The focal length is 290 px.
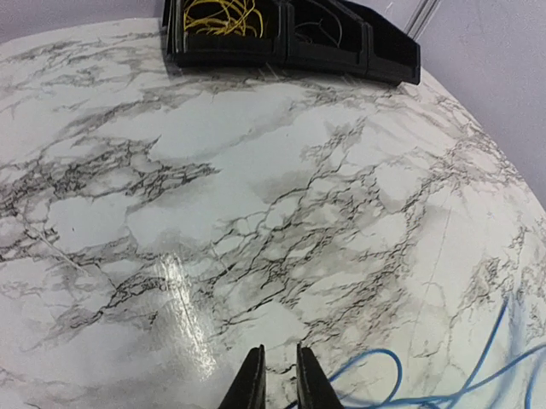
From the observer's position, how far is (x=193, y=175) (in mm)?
198

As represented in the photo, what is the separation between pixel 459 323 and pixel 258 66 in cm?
33.3

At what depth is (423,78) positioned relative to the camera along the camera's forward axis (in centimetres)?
50.2

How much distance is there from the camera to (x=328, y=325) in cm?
16.5

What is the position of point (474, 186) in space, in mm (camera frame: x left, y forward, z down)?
(-259, 319, -32)

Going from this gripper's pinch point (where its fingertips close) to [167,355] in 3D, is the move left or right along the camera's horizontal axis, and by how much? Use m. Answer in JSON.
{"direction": "left", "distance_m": 0.059}

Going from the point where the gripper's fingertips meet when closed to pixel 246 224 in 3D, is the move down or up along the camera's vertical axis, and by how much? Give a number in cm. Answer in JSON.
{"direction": "up", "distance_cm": 4.4}

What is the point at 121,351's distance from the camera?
122 millimetres

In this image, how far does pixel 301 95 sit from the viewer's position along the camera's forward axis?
11.84 inches

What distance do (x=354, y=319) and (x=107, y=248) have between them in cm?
16.0

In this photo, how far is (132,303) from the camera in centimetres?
13.9

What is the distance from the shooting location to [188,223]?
176mm

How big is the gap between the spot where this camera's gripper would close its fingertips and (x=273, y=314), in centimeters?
6.7

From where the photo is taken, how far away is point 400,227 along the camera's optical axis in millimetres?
231

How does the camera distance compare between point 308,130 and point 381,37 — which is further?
point 381,37

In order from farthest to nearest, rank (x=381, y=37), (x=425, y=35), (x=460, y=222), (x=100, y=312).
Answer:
(x=425, y=35), (x=381, y=37), (x=460, y=222), (x=100, y=312)

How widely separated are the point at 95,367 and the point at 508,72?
2.460 feet

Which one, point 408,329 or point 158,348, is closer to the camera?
point 158,348

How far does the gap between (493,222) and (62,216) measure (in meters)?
0.429

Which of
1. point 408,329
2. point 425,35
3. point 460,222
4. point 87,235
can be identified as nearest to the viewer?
point 87,235

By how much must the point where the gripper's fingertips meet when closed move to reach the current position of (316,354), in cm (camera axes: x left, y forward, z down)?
(-2.1, 5.9, 3.1)

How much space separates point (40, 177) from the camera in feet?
0.515

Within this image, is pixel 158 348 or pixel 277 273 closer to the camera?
pixel 158 348

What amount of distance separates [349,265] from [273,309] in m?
0.065

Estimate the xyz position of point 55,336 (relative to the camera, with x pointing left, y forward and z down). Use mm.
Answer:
(119, 112, 68)

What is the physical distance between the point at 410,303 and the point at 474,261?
0.111 m

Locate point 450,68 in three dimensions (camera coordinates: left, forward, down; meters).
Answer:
(-0.403, 0.536, -0.332)
